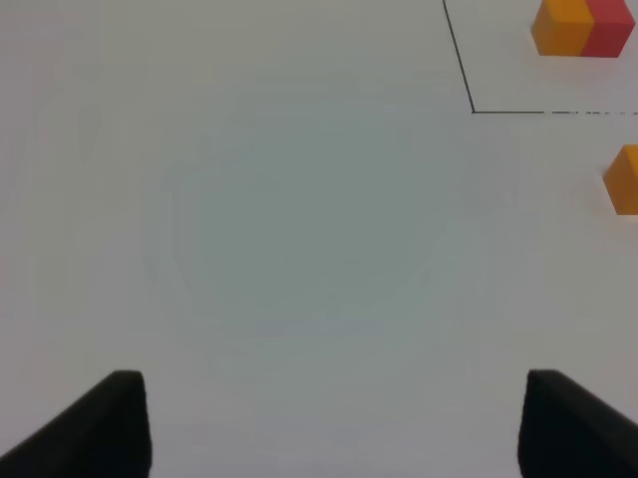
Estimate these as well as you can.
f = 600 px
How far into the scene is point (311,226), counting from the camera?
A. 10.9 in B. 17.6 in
B
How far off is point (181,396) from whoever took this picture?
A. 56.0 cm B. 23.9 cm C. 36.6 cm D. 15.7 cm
C
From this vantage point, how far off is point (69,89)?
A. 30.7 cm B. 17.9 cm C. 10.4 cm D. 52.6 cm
D
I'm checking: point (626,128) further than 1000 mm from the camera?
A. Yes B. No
B
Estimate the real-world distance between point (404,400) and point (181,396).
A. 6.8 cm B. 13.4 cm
B
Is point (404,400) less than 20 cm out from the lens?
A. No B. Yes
A
